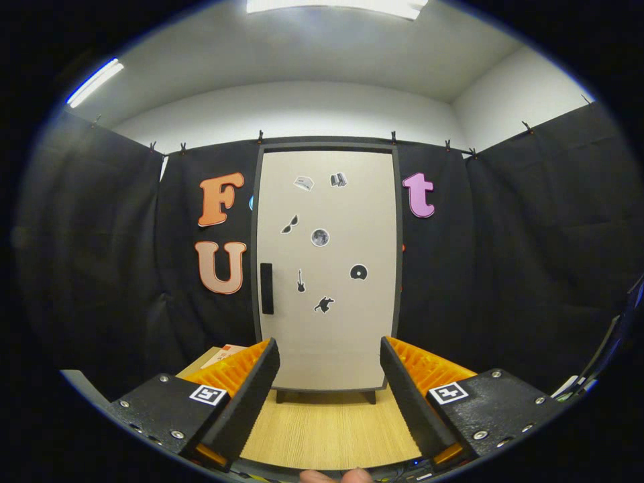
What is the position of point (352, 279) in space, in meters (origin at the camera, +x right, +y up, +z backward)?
(0.073, -0.104, -0.515)

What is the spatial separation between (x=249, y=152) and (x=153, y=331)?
1320 millimetres

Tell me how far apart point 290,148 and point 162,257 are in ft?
3.462

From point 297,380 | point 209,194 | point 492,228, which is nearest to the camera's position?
point 297,380

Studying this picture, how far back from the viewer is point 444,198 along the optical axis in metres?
1.139

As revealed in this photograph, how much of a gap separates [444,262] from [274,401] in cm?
113.9

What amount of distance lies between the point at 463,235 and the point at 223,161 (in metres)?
1.498

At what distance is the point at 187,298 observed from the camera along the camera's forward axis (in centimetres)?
105.0

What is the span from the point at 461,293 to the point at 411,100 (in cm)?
169.3

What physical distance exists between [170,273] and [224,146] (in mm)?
939

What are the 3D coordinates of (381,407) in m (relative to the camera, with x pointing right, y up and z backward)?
(0.187, -0.609, -0.488)

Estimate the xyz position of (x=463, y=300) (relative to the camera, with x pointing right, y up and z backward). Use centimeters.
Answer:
(83.3, -38.8, -105.5)

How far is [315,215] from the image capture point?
52.9cm

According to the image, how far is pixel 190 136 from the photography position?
1.241 m

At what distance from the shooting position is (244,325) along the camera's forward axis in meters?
1.016

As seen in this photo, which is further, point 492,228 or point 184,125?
point 184,125

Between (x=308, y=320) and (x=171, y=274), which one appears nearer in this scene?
(x=308, y=320)

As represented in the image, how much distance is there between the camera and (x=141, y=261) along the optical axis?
3.031 ft

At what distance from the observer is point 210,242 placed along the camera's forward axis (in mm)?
1069

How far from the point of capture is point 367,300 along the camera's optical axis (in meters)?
0.511

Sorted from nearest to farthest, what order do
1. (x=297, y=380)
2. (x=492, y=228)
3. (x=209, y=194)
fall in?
(x=297, y=380)
(x=492, y=228)
(x=209, y=194)

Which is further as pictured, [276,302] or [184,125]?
[184,125]

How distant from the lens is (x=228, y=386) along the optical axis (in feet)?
0.259
